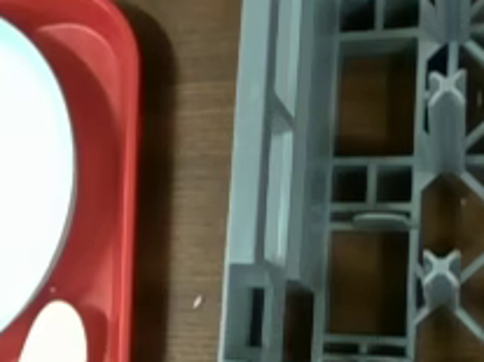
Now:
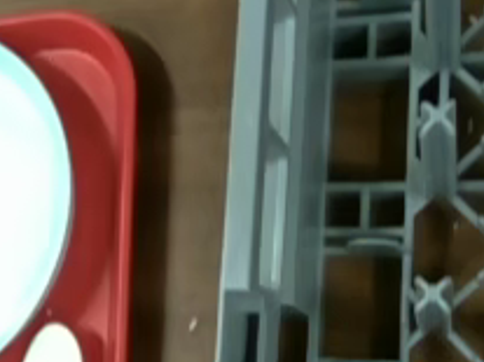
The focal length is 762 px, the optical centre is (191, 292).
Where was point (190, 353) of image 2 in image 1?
[195, 330]
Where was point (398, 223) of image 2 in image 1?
[405, 197]
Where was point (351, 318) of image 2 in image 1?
[358, 294]
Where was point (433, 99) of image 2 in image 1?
[442, 70]
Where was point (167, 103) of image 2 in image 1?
[171, 77]
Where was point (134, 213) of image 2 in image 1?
[138, 190]
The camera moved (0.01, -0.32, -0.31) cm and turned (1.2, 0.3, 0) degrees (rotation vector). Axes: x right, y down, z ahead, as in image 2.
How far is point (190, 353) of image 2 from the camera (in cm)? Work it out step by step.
Same point in image 1: (195, 330)
Lens distortion: small
Without the rotation = (195, 330) rotated by (-1.2, -0.3, 0) degrees = (191, 346)
Disparity in y = 346 - 353 = -7 px, too small to triangulate
Estimated depth ~ 33.9 cm
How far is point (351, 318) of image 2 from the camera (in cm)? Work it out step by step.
Same point in image 1: (358, 294)
Lens distortion: small
Without the rotation = (358, 294) rotated by (-1.2, -0.3, 0) degrees = (354, 310)
Disparity in y = 310 - 318 = -8 px, too small to triangulate
Estimated depth ~ 31.3 cm
